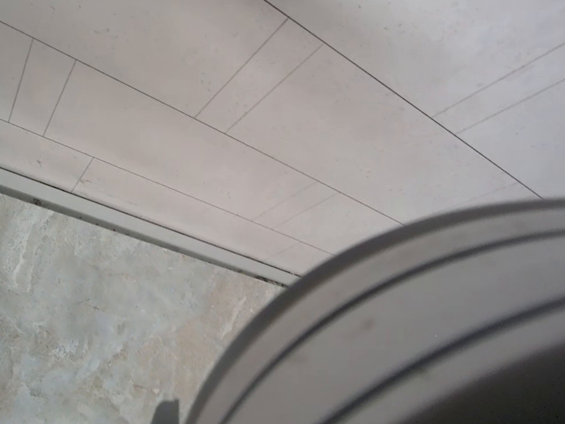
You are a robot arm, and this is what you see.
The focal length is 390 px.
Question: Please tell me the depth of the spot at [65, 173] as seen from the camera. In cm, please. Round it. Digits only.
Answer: 44

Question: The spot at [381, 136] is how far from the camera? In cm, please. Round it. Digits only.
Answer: 42

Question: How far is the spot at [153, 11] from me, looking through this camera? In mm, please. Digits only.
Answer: 276

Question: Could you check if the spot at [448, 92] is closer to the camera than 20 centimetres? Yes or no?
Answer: No.

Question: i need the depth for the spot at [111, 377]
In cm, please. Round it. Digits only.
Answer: 42

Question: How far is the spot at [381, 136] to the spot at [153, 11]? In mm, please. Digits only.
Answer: 250

